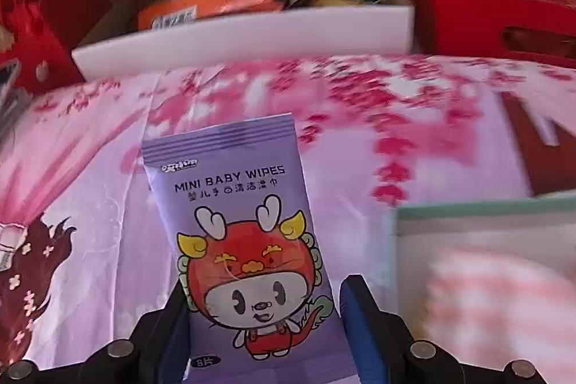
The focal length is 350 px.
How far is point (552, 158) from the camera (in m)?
0.21
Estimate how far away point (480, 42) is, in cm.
34.3
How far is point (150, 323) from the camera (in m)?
0.09
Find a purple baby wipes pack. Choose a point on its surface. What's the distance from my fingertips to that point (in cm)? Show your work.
Where the fingertips would meet: at (270, 286), depth ≈ 12.9 cm
Purple baby wipes pack: at (227, 186), depth ≈ 11.1 cm
Ahead = object depth − fingertip depth = 11.1 − 12.9 = -1.8 cm
Right of the fingertips ≈ -1.4 cm
Down from the fingertips ≈ -3.7 cm
Total distance = √(ahead² + right² + down²) = √((-1.8)² + (-1.4)² + (-3.7)²) = 4.3 cm
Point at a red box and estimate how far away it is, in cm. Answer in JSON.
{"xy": [486, 2], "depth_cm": 31.5}
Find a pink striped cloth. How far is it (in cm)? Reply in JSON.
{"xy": [495, 324], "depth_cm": 12.9}
